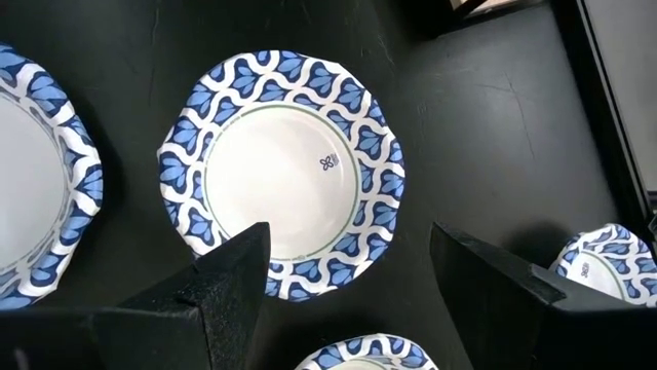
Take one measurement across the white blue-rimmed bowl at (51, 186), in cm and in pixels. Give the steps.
True size ≈ 13.0 cm
Edge pixels: (51, 77), (51, 291)
Size in the image = 291 − 77 = 214 px
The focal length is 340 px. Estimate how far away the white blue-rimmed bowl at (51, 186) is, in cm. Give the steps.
Depth = focal length × true size / size in the image = 340 × 13.0 / 214 = 20.7 cm
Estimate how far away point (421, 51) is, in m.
0.344
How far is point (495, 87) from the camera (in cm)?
37.4
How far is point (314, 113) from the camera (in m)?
0.294
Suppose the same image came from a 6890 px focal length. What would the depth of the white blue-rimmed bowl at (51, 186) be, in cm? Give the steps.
Depth = focal length × true size / size in the image = 6890 × 13.0 / 214 = 418.6 cm
